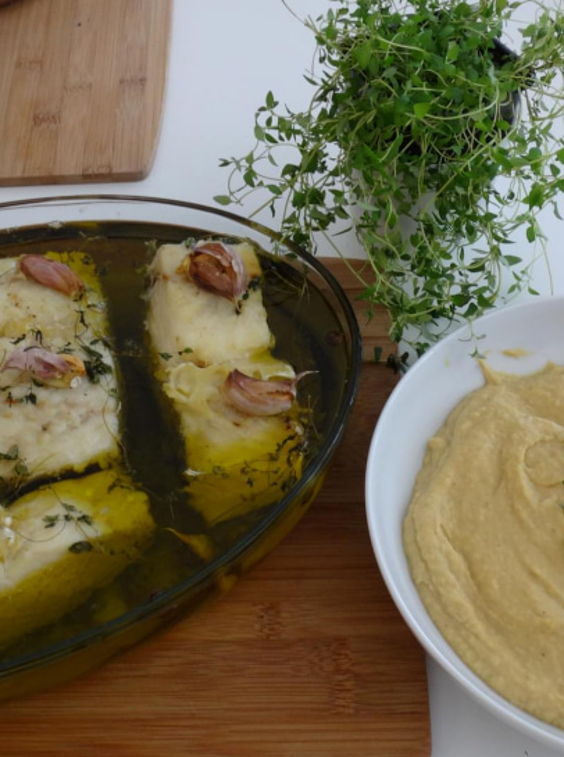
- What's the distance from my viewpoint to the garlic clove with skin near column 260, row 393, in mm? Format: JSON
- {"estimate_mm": 568}
